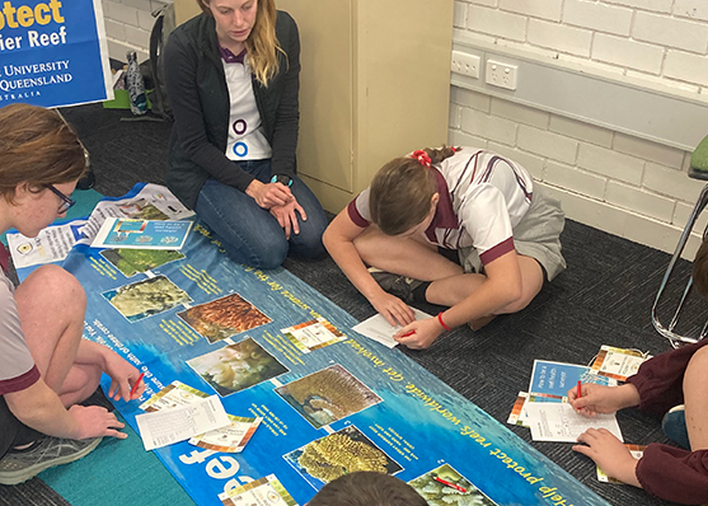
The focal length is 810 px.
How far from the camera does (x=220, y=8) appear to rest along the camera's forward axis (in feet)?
8.51

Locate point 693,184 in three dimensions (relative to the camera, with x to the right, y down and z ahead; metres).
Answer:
(1.16, -0.23, 2.82)

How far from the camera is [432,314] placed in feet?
8.55

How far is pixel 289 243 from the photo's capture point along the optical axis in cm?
291

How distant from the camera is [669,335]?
2.47m

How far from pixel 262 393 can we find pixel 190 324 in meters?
0.43

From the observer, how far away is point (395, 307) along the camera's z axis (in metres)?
2.52

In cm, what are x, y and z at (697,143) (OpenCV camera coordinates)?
(112, -36, 269)

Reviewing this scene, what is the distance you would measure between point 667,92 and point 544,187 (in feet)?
2.20

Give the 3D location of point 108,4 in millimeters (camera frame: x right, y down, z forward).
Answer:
(-1514, -1533, 4926)

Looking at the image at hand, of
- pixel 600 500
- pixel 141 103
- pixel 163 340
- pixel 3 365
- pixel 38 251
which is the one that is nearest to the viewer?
pixel 3 365

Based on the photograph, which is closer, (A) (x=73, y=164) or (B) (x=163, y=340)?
(A) (x=73, y=164)

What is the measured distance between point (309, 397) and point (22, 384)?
0.80 m

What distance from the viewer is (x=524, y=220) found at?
2.61 m

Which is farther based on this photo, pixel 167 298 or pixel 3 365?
pixel 167 298

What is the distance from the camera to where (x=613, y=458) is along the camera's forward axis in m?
1.96

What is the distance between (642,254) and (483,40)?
1.00 meters

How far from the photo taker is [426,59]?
10.2 ft

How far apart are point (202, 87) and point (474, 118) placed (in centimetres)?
114

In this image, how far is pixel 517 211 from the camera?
2.52 m

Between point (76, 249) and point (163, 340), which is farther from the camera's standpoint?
point (76, 249)

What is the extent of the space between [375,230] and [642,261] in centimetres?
97

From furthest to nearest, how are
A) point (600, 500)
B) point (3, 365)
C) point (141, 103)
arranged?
point (141, 103), point (600, 500), point (3, 365)
